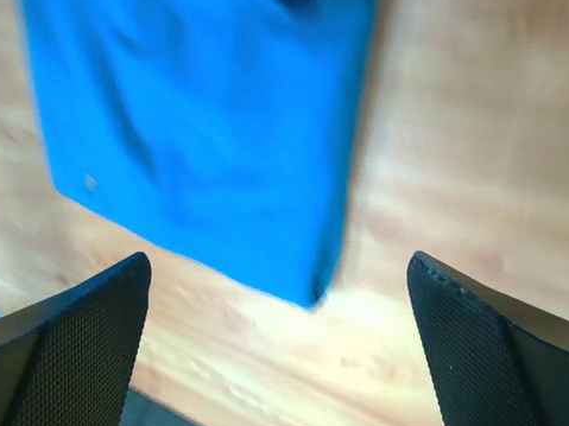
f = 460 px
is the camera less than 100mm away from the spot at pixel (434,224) No
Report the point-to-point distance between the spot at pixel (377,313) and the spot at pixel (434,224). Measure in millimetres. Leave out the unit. 68
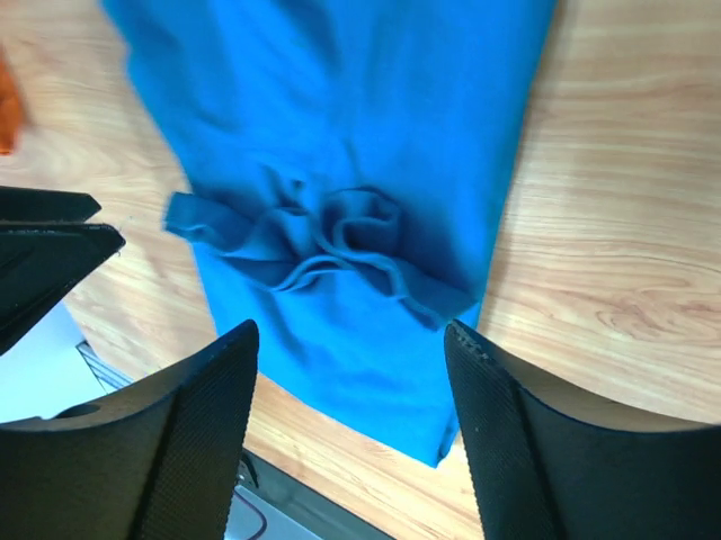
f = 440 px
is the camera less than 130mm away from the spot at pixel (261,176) No
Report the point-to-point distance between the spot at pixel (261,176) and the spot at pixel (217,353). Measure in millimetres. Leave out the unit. 153
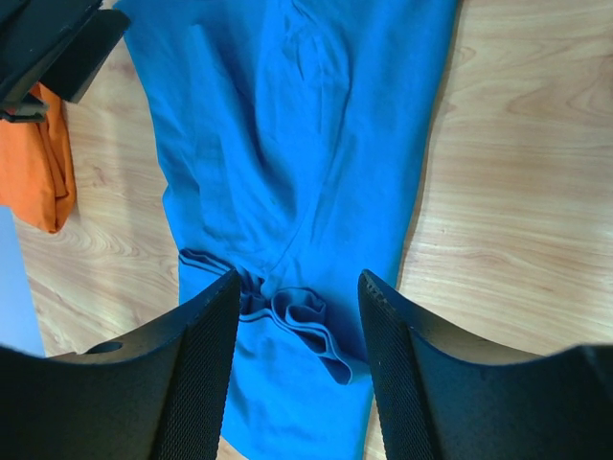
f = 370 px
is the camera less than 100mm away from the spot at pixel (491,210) No
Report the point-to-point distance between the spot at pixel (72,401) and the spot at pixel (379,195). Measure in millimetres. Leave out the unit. 197
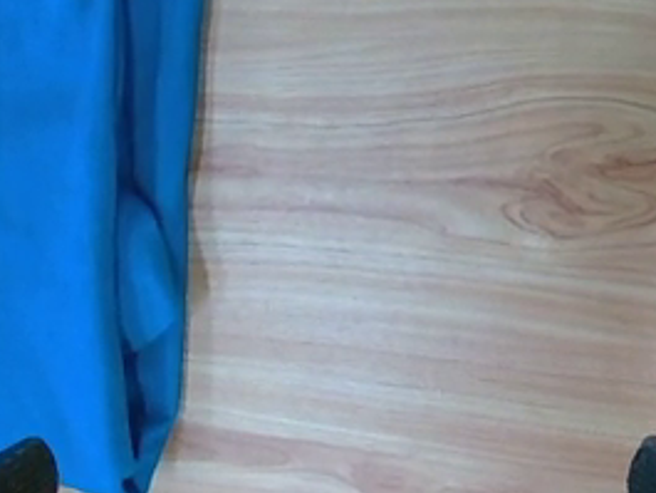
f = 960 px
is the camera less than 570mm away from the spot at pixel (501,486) Yes
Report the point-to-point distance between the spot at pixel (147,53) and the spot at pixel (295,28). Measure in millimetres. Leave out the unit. 46
